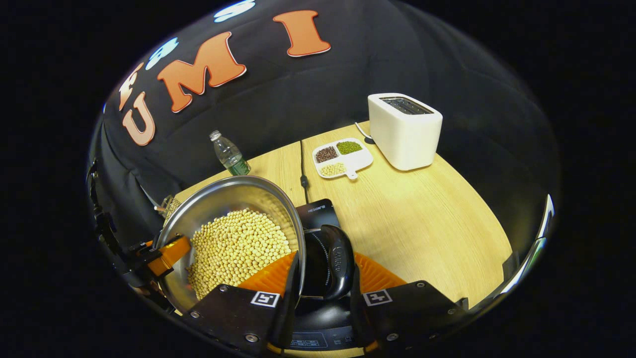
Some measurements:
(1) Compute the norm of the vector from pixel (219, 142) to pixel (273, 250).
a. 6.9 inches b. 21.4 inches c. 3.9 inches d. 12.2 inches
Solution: d
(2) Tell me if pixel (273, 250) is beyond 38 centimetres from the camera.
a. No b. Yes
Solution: a
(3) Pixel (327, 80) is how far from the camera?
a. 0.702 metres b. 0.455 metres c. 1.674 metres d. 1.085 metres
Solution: b
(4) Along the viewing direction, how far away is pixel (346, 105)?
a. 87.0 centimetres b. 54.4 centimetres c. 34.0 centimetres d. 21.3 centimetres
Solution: b
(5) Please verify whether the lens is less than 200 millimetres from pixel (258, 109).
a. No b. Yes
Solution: a
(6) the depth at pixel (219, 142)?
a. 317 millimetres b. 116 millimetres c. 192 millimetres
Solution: a
